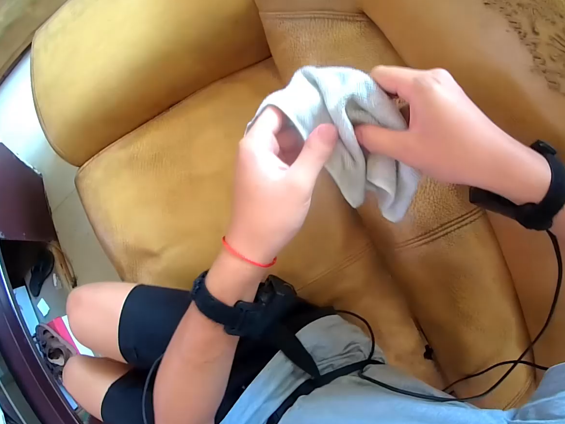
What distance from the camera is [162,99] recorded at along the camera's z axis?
1.913 feet

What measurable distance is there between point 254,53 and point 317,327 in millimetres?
563

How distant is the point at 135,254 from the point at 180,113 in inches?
12.16

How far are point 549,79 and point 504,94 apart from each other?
2.27 inches

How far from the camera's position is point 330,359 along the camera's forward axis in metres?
0.408

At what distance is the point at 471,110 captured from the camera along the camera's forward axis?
171 mm

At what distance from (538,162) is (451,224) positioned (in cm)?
26.7

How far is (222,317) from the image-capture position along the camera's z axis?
244 millimetres

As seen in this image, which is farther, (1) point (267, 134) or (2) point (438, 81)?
(1) point (267, 134)

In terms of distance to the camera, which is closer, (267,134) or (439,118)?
(439,118)

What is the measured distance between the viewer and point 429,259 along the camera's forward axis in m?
0.435

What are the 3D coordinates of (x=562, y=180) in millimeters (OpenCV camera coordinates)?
(201, -27, 144)

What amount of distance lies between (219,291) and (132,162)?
45.6 cm

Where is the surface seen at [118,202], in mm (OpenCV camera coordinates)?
(-350, -23, 564)

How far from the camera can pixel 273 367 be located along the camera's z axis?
386 millimetres

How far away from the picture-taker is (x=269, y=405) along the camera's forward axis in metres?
0.370

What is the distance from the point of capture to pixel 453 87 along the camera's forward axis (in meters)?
0.178

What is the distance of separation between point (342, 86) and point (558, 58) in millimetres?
218

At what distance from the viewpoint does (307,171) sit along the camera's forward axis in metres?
0.224

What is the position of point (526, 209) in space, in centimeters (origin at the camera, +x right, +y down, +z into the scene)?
(18.6, -0.4, 17.2)
